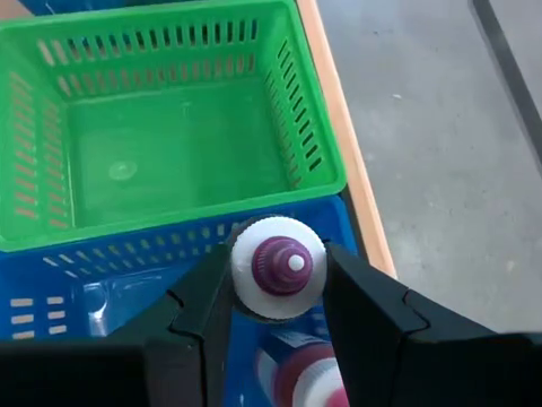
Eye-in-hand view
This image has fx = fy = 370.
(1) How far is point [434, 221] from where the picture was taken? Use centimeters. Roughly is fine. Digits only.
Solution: 115
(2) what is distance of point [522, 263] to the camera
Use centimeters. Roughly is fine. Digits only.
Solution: 116
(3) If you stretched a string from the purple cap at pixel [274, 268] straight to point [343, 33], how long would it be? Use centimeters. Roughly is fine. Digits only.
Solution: 136
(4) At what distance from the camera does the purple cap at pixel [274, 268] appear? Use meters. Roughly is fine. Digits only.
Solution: 0.09
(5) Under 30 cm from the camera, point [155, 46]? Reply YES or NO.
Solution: YES.
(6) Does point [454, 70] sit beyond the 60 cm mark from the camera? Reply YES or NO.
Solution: YES.
